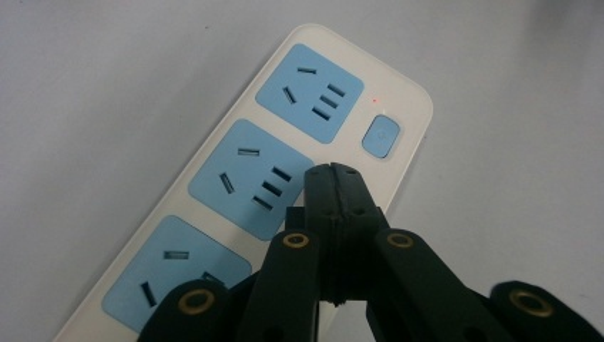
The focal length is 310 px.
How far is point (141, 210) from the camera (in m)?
0.127
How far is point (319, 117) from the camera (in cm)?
11.9
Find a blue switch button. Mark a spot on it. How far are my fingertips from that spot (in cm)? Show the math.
Where the fingertips would meet: at (330, 188), depth ≈ 11.2 cm
Blue switch button: at (381, 136), depth ≈ 12.1 cm
Ahead = object depth − fingertip depth = 12.1 − 11.2 = 0.9 cm
Right of the fingertips ≈ 2.1 cm
Down from the fingertips ≈ -2.0 cm
Distance = √(ahead² + right² + down²) = √(0.9² + 2.1² + (-2.0)²) = 3.0 cm
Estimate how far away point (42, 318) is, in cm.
11.2
